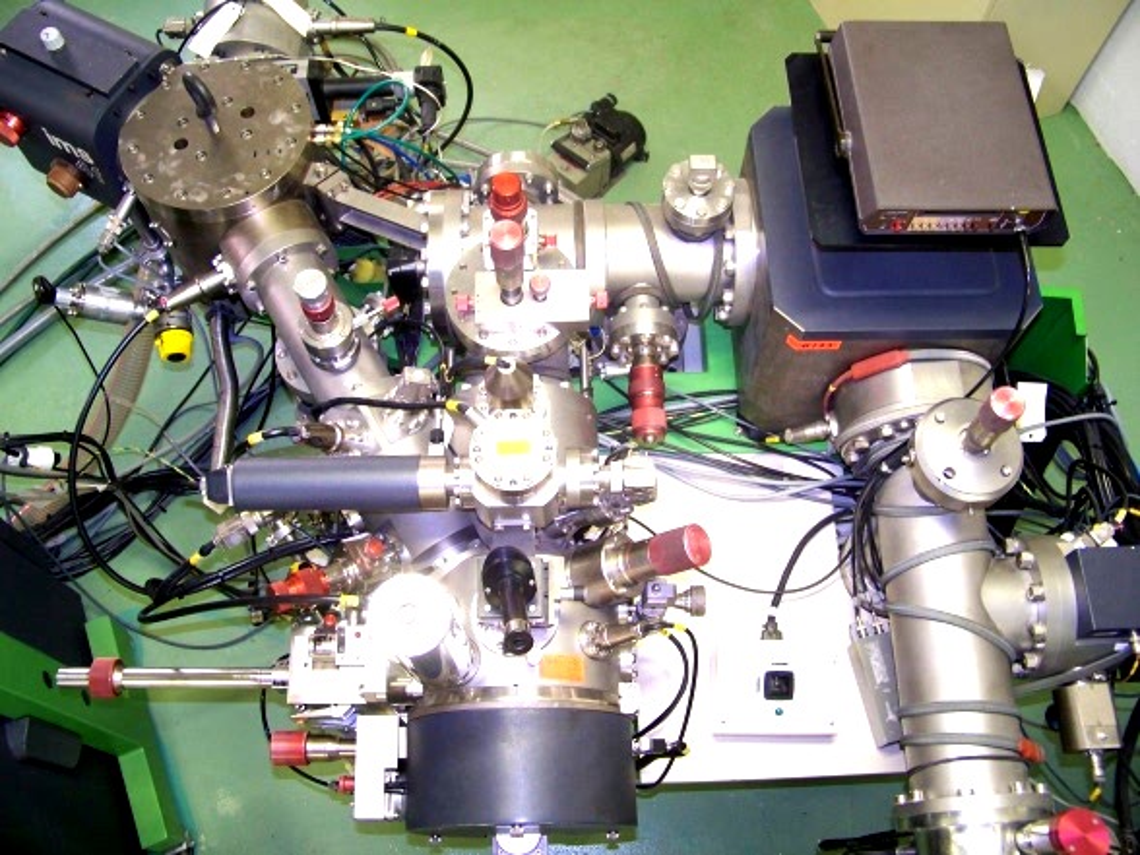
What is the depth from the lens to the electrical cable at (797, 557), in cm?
176.7
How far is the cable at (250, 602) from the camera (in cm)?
156.3
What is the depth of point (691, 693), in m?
1.441
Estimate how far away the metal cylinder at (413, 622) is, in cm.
139.2
